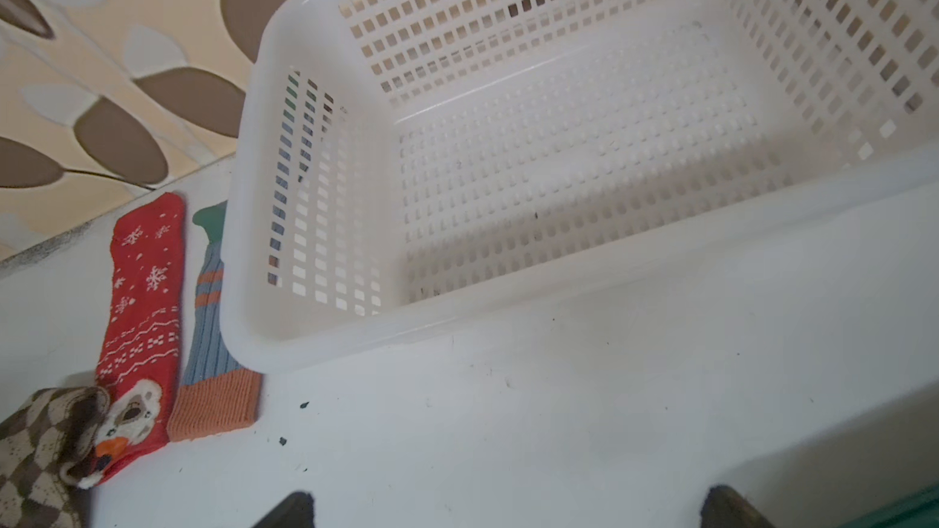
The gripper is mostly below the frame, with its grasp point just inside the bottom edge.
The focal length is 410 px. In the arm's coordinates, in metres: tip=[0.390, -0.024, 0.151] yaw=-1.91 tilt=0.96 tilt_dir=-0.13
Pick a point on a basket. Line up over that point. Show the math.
Basket: at (535, 109)
Spot straight below the gripper: (567, 514)
Offset right in the image ~ -0.007 m
Offset up in the image ~ 0.273 m
Image right, in the arm's axes = (cos(yaw), sin(yaw)) = (cos(-1.91), sin(-1.91)) = (-0.333, -0.943)
Image up, in the arm's axes = (-sin(yaw), cos(yaw)) = (0.943, -0.333)
Move = offset right * image right + offset up * image up = -0.007 * (-0.333, -0.943) + 0.273 * (0.943, -0.333) = (0.260, -0.084) m
Target = tip + move = (0.390, -0.024) + (0.260, -0.084) = (0.650, -0.108) m
Length of the move = sqrt(0.260**2 + (-0.084)**2) = 0.273 m
Lined up before the move (within 0.02 m)? 0.273 >= 0.02, so no
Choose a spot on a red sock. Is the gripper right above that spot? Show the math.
Red sock: at (139, 348)
Spot straight below the gripper: (567, 514)
Offset right in the image ~ -0.349 m
Offset up in the image ~ 0.109 m
Image right, in the arm's axes = (cos(yaw), sin(yaw)) = (cos(-1.91), sin(-1.91)) = (-0.333, -0.943)
Image up, in the arm's axes = (-sin(yaw), cos(yaw)) = (0.943, -0.333)
Move = offset right * image right + offset up * image up = -0.349 * (-0.333, -0.943) + 0.109 * (0.943, -0.333) = (0.219, 0.293) m
Target = tip + move = (0.390, -0.024) + (0.219, 0.293) = (0.609, 0.269) m
Length of the move = sqrt(0.219**2 + 0.293**2) = 0.366 m
Lined up (within 0.02 m)? 0.366 >= 0.02, so no
